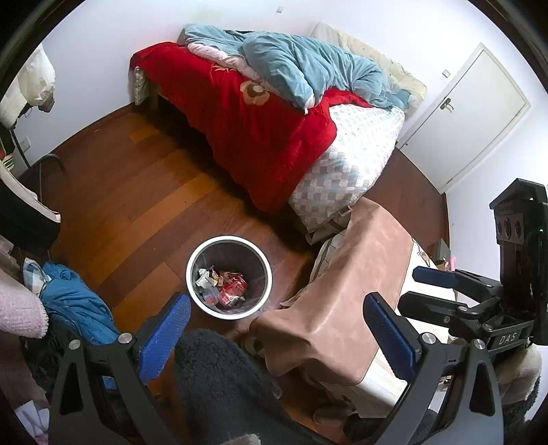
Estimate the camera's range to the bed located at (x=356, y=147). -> 74 centimeters
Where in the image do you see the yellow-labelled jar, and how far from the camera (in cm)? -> not in this picture
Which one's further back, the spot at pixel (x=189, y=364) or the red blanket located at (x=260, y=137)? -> the red blanket located at (x=260, y=137)
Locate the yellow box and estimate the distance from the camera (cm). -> no yellow box in view
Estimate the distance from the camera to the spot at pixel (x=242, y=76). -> 72 centimeters
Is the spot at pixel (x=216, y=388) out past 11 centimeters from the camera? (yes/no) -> yes
